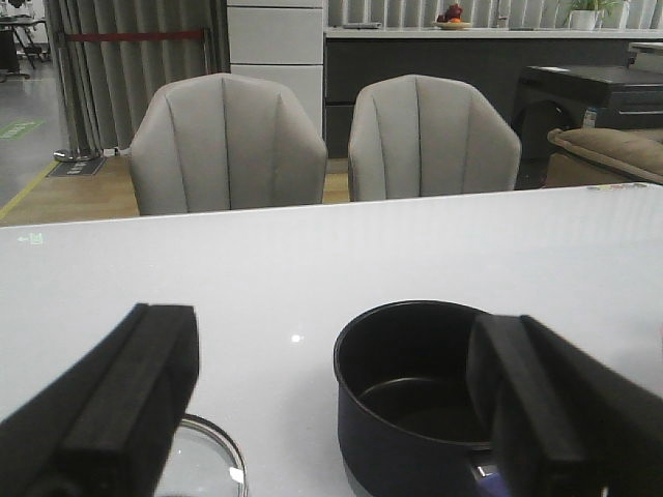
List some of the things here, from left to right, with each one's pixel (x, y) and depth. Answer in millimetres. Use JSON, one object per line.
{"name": "glass pot lid", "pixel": [203, 461], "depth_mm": 409}
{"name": "beige chair", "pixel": [213, 142], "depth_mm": 1315}
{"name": "black pot", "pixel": [408, 426], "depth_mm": 441}
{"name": "beige chair", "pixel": [411, 135], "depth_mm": 1403}
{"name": "beige chair", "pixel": [582, 156], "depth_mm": 1736}
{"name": "brown cushion", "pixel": [633, 154], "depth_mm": 1572}

